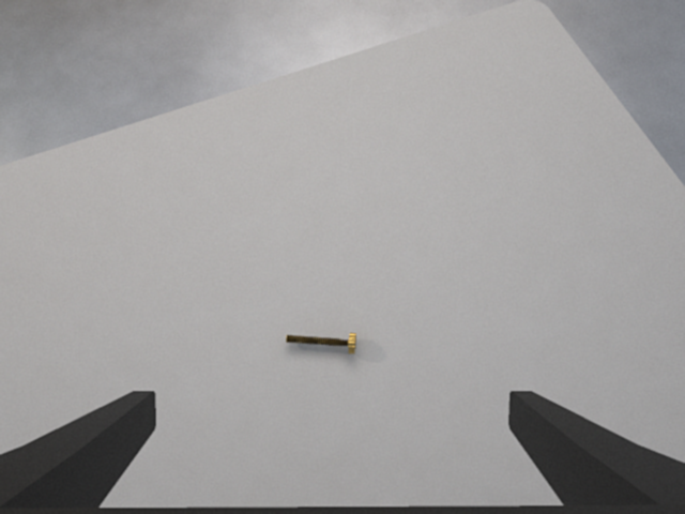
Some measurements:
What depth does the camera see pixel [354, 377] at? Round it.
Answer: About 21 cm.
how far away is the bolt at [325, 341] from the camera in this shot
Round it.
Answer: I'd say 21 cm.
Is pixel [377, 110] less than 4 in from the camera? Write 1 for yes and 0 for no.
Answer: 0
